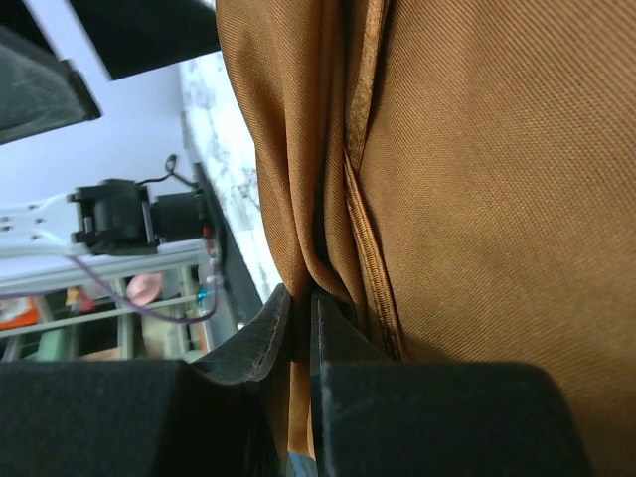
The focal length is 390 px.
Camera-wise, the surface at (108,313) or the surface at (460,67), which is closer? surface at (460,67)
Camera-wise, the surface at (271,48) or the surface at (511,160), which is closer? surface at (511,160)
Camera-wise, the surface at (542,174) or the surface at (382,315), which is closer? surface at (542,174)
